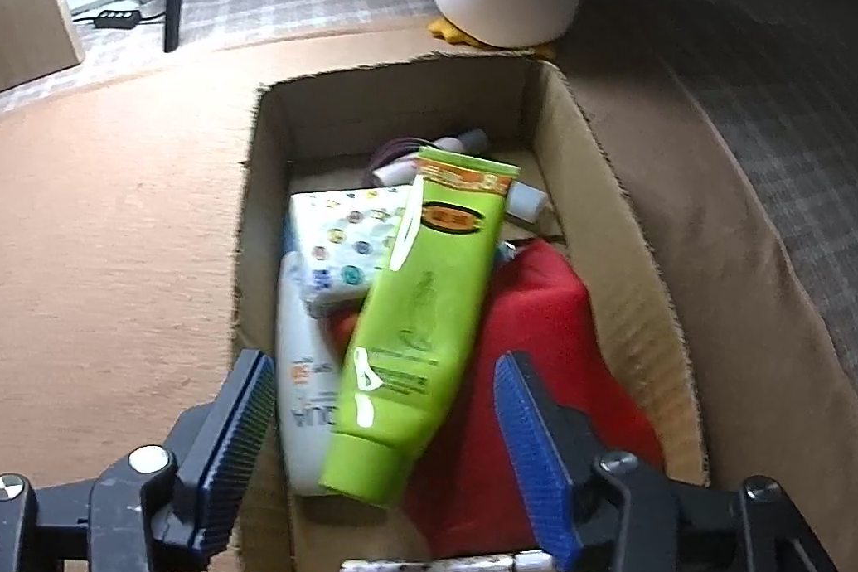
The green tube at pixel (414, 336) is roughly 1.7 inches across.
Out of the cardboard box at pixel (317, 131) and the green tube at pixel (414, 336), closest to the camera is the green tube.
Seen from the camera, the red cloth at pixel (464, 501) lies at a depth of 6.4 inches.
